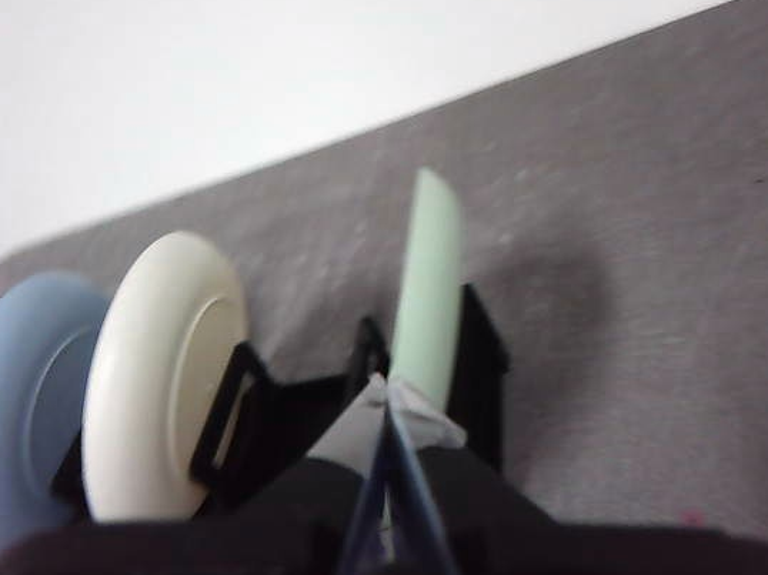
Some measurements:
Q: Check whether the blue plate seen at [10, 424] sits less than 51 cm away from the jaw tips. Answer yes or no.
A: yes
